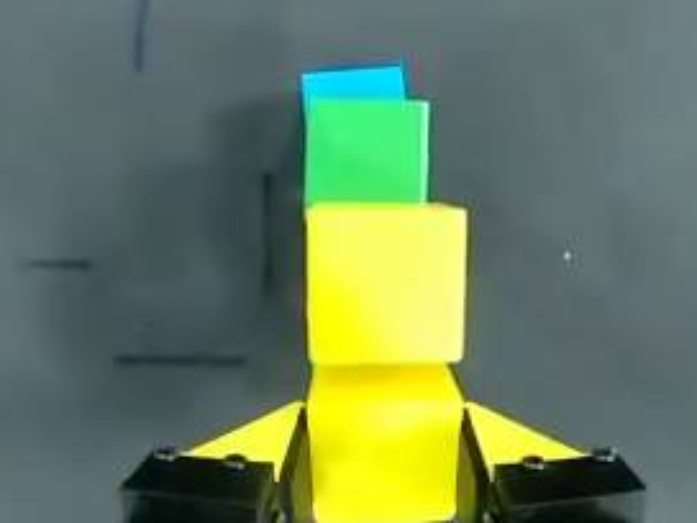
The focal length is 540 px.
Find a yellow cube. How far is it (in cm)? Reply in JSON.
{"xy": [385, 260], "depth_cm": 10.1}
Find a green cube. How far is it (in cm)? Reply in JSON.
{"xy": [367, 144], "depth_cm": 13.0}
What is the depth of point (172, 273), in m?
0.184
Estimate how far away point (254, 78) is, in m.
0.183
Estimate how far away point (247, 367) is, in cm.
18.8
